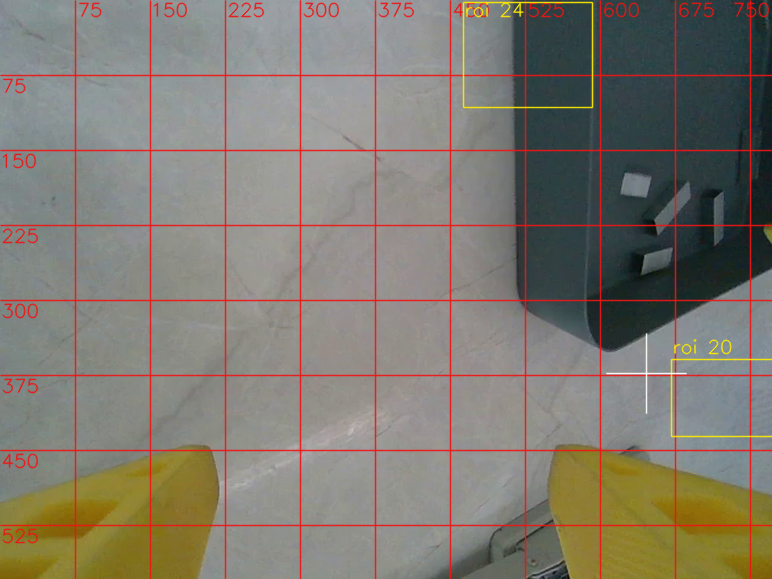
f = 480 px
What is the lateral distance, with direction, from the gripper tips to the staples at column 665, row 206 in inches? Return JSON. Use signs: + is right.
{"right_in": 6.5}
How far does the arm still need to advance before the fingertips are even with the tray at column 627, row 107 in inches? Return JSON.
{"estimate_in": 7.6}
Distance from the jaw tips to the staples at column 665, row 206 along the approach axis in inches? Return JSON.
{"estimate_in": 7.7}
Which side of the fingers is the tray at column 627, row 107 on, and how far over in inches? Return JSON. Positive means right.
{"right_in": 5.1}
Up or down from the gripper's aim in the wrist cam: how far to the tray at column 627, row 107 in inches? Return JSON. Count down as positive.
{"down_in": -2.0}
